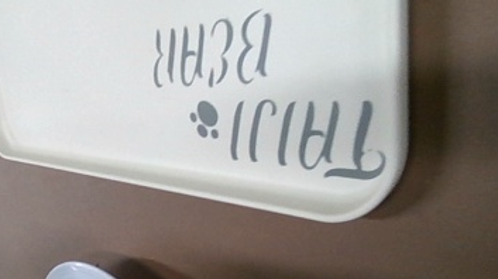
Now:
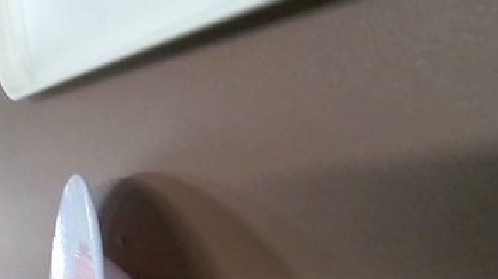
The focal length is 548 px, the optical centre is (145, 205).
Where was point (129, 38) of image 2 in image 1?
[107, 157]
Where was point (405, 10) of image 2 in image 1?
[255, 213]
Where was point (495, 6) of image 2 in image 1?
[286, 227]
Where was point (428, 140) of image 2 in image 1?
[264, 266]
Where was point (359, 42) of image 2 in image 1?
[237, 217]
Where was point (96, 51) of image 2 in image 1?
[80, 152]
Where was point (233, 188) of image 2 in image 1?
[176, 259]
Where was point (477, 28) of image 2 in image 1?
[280, 232]
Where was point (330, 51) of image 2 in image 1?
[225, 215]
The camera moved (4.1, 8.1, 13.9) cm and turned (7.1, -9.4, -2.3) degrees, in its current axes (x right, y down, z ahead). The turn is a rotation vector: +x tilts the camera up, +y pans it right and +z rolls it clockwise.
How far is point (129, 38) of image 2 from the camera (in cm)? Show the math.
Match in image 1: (107, 157)
Lens distortion: small
With the camera's turn undone = (107, 157) rotated by (-7.1, 9.4, 2.3) degrees = (198, 225)
Shift in y = 225 - 38 = 187 px
Pixels from centre = 225 - 205 = 20 px
Depth = (focal length * move down - pixels from centre * move ahead) / shift = (548 * 8.1 - 20 * 13.9) / 187 = (4438.8 - 278) / 187 = 4160.8 / 187 = 22.3 cm
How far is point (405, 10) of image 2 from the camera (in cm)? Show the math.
Match in image 1: (255, 213)
Lens distortion: small
With the camera's turn undone = (255, 213) rotated by (-7.1, 9.4, 2.3) degrees = (353, 290)
Shift in y = 290 - 10 = 280 px
Pixels from centre = 290 - 205 = 85 px
Depth = (focal length * move down - pixels from centre * move ahead) / shift = (548 * 8.1 - 85 * 13.9) / 280 = (4438.8 - 1181.5) / 280 = 3257.3 / 280 = 11.6 cm
